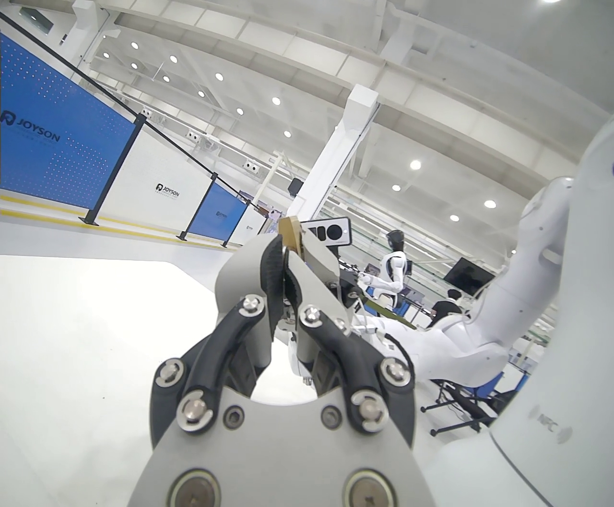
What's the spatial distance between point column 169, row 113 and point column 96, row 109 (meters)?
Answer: 6.506 meters
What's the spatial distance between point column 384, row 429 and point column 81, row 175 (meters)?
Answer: 2.720 meters
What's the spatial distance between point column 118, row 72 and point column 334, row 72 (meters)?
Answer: 6.823 meters
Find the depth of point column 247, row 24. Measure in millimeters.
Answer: 5196 millimeters
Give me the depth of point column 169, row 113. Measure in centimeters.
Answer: 692.8 centimeters
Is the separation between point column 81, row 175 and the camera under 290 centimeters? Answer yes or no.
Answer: Yes
